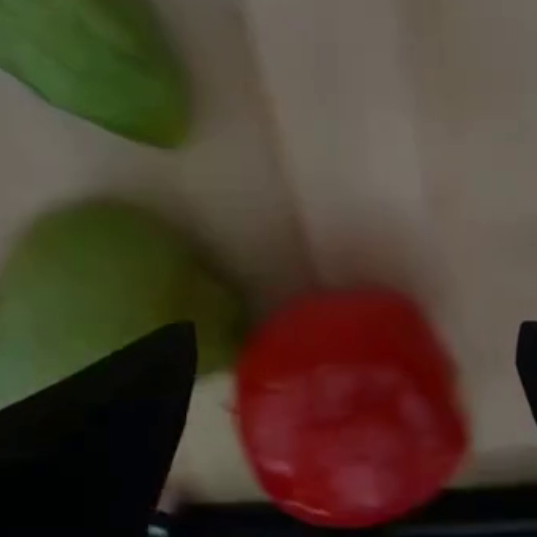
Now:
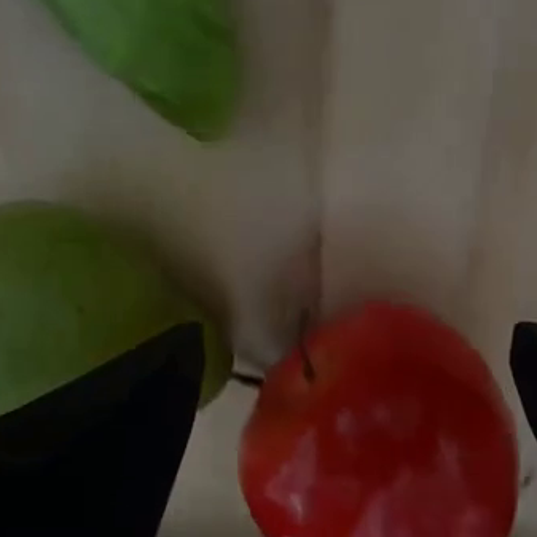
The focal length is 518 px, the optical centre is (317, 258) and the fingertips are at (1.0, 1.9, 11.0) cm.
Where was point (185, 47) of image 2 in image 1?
[116, 79]
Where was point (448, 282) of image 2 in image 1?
[416, 245]
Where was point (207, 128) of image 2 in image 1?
[167, 138]
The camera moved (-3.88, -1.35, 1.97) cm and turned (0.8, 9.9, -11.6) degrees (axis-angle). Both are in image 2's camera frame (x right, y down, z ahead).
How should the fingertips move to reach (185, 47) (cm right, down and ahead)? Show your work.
Match in image 1: (116, 79)
Lens distortion: small
Without the rotation = (116, 79) rotated by (-0.8, -9.9, 11.6) degrees = (51, 24)
Shift in x = 51 - 185 = -134 px
Pixels from centre = 51 - 317 = -266 px
Depth = (focal length * move right - pixels from centre * move ahead) / shift = (518 * (-3.88) - (-266) * 1.97) / (-134) = (-2009.84 - (-524.02)) / (-134) = -1485.82 / (-134) = 11.1 cm
Right of the camera = (x - centre x) * depth / focal length = (185 - 317) * 11.1 / 518 = -2.8 cm
Down from the camera = (y - centre y) * depth / focal length = (47 - 258) * 11.1 / 518 = -4.5 cm
From the fingertips = (right, down, depth) - fingertips = (-2.8, -4.5, 11.1) - (1.0, 1.9, 11.0) = (-3.8, -6.4, 0.1) cm
Would closing now pinch that exact spot? no
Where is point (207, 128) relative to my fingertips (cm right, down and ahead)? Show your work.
Match in image 1: (167, 138)
Lens distortion: small
Without the rotation = (167, 138) rotated by (-0.8, -9.9, 11.6) degrees = (94, 99)
Shift in x = 94 - 207 = -113 px
Pixels from centre = 94 - 317 = -223 px
Depth = (focal length * move right - pixels from centre * move ahead) / shift = (518 * (-3.88) - (-223) * 1.97) / (-113) = (-2009.84 - (-439.31)) / (-113) = -1570.53 / (-113) = 13.9 cm
Right of the camera = (x - centre x) * depth / focal length = (207 - 317) * 13.9 / 518 = -3.0 cm
Down from the camera = (y - centre y) * depth / focal length = (128 - 258) * 13.9 / 518 = -3.5 cm
From the fingertips = (right, down, depth) - fingertips = (-3.0, -3.5, 13.9) - (1.0, 1.9, 11.0) = (-4.0, -5.4, 2.9) cm
Would closing now pinch that exact spot? no
